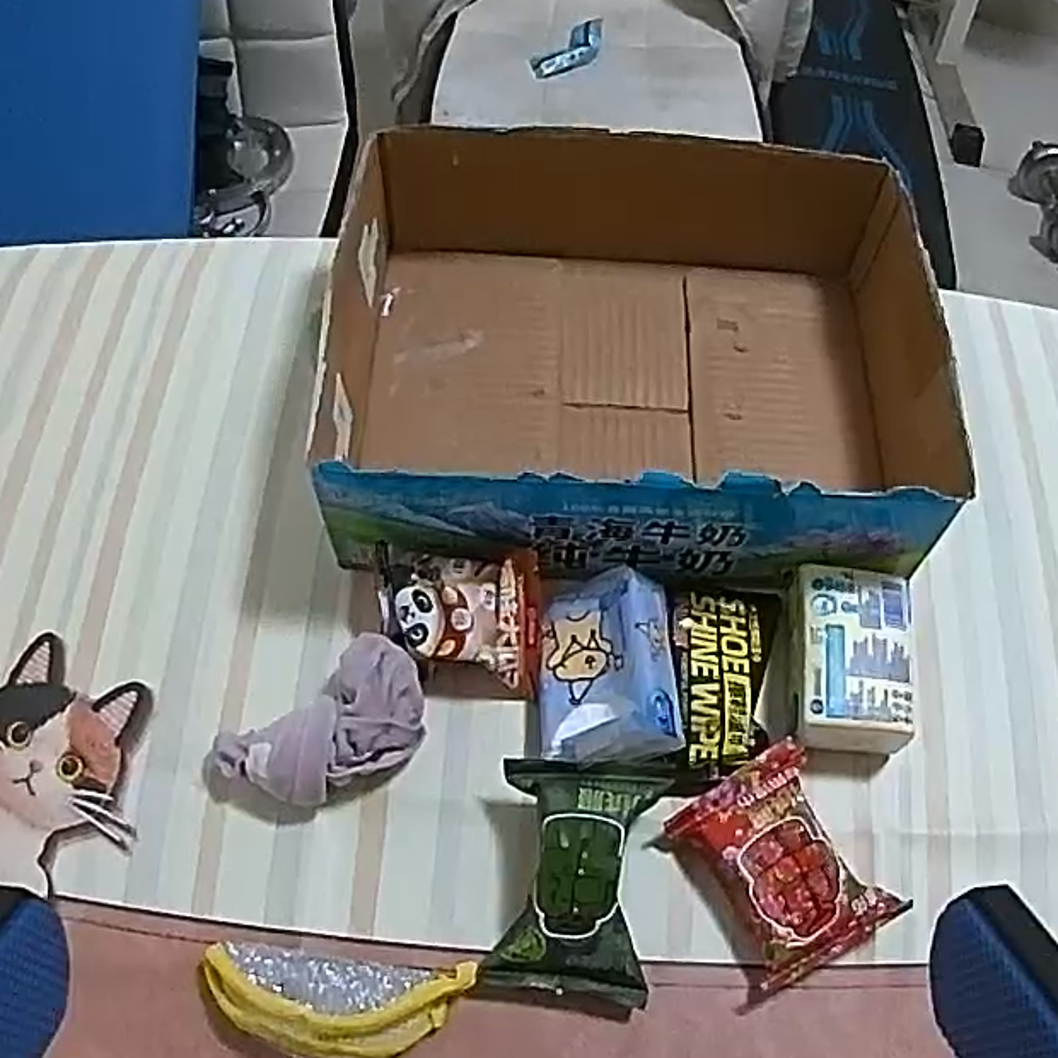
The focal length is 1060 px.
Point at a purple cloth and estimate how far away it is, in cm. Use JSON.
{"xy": [362, 722], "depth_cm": 49.8}
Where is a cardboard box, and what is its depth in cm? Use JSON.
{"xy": [664, 352], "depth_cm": 63.9}
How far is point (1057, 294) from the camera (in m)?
1.601
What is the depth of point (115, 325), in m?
0.661
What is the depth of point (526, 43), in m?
1.240
